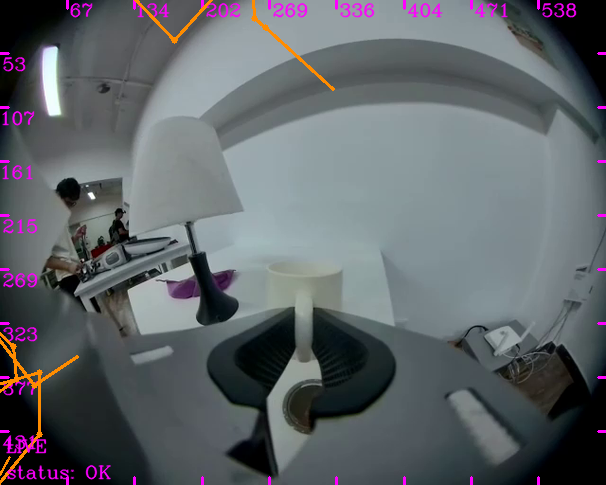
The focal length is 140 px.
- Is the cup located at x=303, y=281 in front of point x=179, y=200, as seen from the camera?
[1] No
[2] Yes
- 2
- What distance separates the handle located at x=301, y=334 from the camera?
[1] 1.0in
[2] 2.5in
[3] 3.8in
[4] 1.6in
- 3
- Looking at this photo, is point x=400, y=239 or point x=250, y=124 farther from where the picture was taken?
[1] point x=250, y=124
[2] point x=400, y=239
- 1
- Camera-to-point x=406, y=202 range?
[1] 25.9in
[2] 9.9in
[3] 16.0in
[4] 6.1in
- 3
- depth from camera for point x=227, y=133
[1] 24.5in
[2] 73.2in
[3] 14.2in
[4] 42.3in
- 1
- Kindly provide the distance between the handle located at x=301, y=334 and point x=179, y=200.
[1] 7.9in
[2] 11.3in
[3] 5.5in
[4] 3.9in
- 1
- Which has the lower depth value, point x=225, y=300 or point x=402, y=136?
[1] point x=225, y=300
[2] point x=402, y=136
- 1
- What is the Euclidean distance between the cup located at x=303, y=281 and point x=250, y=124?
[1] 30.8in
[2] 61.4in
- 1
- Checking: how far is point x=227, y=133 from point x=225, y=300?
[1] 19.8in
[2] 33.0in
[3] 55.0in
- 2
